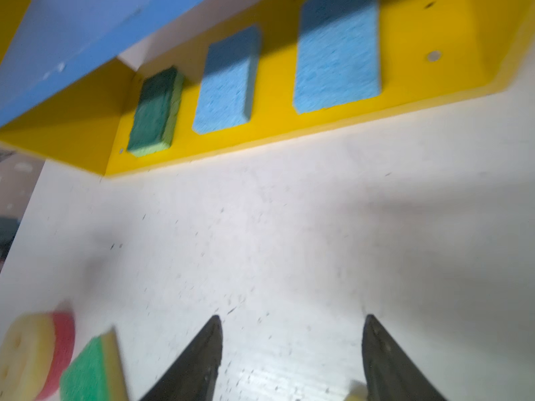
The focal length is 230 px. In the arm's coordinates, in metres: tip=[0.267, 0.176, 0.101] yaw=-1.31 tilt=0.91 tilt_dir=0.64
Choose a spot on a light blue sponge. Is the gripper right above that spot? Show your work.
Light blue sponge: at (339, 57)
Where the gripper would land: (341, 308)
Offset right in the picture: about 0.024 m
Offset up in the picture: about 0.191 m
Picture right, in the arm's axes = (cos(yaw), sin(yaw)) = (cos(-1.31), sin(-1.31)) = (0.258, -0.966)
Picture up, in the arm's axes = (-sin(yaw), cos(yaw)) = (0.966, 0.258)
Move = offset right * picture right + offset up * picture up = 0.024 * (0.258, -0.966) + 0.191 * (0.966, 0.258) = (0.191, 0.026) m
Target = tip + move = (0.267, 0.176) + (0.191, 0.026) = (0.458, 0.202) m
Length of the move = sqrt(0.191^2 + 0.026^2) = 0.193 m
Lined up (within 0.02 m)? 0.193 >= 0.02, so no
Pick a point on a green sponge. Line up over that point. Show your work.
Green sponge: at (158, 105)
Where the gripper would land: (341, 308)
Offset right in the picture: about -0.219 m
Offset up in the picture: about 0.232 m
Picture right, in the arm's axes = (cos(yaw), sin(yaw)) = (cos(-1.31), sin(-1.31)) = (0.258, -0.966)
Picture up, in the arm's axes = (-sin(yaw), cos(yaw)) = (0.966, 0.258)
Move = offset right * picture right + offset up * picture up = -0.219 * (0.258, -0.966) + 0.232 * (0.966, 0.258) = (0.168, 0.271) m
Target = tip + move = (0.267, 0.176) + (0.168, 0.271) = (0.435, 0.447) m
Length of the move = sqrt(0.168^2 + 0.271^2) = 0.319 m
Lined up before the move (within 0.02 m)? 0.319 >= 0.02, so no
